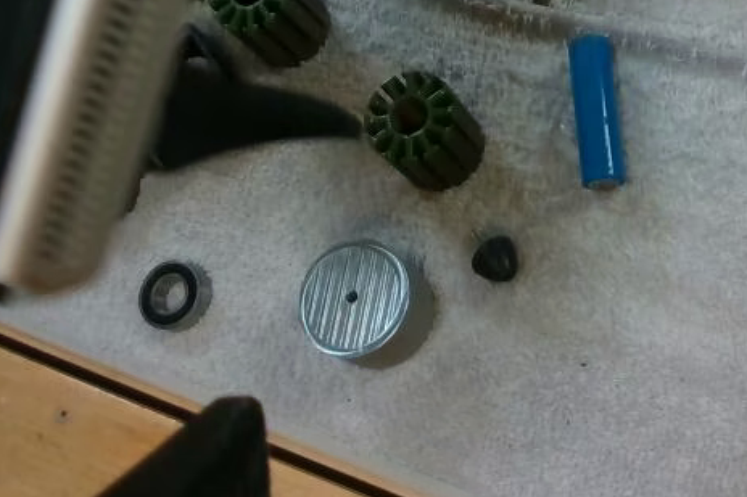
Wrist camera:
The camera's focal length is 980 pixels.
0.8 centimeters: is the small dark cone wider than that? (yes/no) -> Yes.
How far does the small dark cone lie from the point of view of this shot (cm)? Roughly is fine. -> 40 centimeters.
Camera-to-ribbed metal disc range (cm)? Roughly is fine. -> 39 centimeters.
